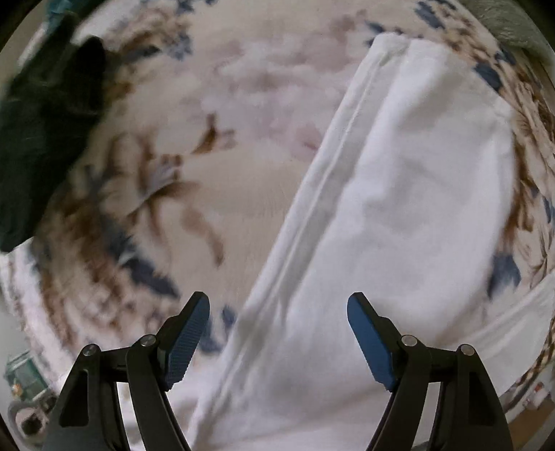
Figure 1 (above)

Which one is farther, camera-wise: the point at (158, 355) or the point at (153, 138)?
the point at (153, 138)
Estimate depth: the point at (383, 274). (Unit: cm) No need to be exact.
12 centimeters
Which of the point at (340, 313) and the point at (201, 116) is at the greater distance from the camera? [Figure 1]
the point at (201, 116)
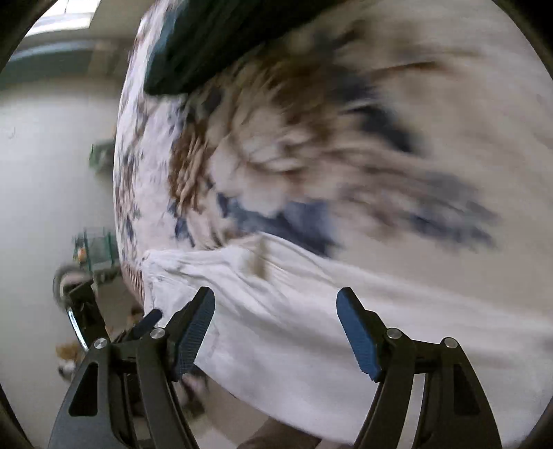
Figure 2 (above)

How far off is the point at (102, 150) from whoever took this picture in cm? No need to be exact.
105 centimeters
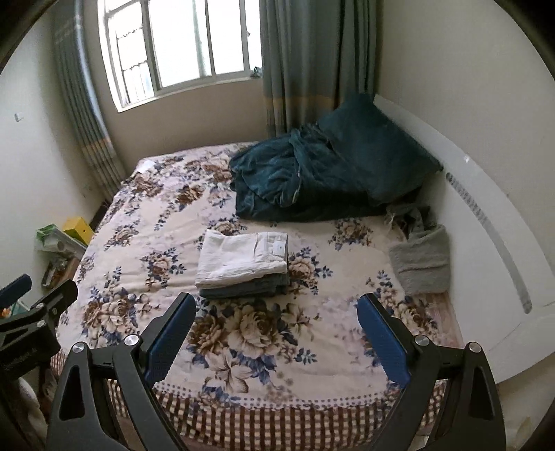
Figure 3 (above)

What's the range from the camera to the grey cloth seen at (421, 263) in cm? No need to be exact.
72 centimeters
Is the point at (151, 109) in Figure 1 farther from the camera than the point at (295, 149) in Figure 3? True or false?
false
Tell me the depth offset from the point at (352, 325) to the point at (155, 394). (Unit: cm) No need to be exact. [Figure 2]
-5 centimeters
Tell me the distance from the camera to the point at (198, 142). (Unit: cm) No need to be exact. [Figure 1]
14 centimeters
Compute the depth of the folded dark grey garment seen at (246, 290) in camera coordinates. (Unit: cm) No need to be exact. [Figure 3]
69 centimeters
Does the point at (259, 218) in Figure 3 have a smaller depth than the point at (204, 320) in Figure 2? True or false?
false
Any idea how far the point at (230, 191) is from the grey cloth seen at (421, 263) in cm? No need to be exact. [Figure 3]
100 centimeters
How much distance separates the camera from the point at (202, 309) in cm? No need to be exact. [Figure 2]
9 centimeters
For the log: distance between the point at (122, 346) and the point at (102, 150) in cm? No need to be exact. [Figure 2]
164 centimeters
